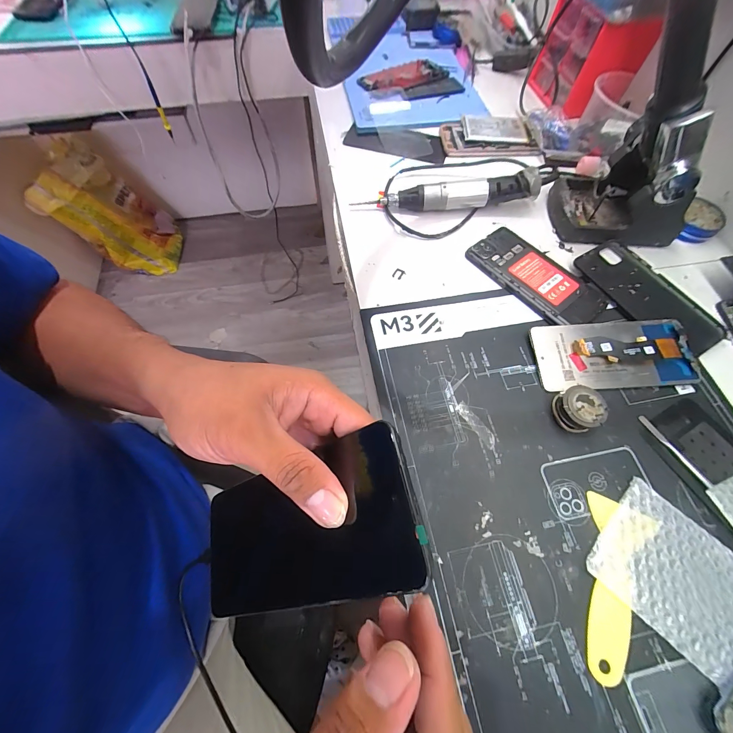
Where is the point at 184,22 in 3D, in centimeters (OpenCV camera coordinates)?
(-36.5, -69.0, 64.0)

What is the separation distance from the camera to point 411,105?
0.55 meters

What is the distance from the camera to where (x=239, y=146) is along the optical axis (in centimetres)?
80.9

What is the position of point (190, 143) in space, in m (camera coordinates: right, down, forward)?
(-0.675, -0.857, 1.228)

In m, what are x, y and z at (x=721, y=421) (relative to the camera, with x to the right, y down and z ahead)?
(0.344, 0.053, 0.309)

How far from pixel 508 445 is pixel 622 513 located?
100 mm

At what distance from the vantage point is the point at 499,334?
0.35 m

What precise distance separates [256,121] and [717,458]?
1013mm

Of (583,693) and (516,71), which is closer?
(583,693)

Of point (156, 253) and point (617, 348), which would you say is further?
point (156, 253)

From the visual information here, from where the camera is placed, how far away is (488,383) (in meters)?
0.32

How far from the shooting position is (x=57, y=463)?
0.617 ft

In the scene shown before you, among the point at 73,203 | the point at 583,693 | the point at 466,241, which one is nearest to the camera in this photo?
the point at 583,693

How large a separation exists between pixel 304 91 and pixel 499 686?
40.53 inches

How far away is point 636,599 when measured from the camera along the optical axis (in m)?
0.24

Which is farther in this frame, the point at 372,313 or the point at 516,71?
the point at 516,71

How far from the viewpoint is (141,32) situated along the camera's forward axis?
0.72 meters

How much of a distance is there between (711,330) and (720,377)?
2.15 inches

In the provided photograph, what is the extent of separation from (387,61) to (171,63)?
18.36 inches

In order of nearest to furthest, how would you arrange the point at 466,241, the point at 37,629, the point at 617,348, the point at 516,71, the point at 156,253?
1. the point at 37,629
2. the point at 617,348
3. the point at 466,241
4. the point at 516,71
5. the point at 156,253

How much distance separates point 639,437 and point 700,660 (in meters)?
0.16

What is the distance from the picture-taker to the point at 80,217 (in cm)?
112.7

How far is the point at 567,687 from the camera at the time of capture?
222 mm
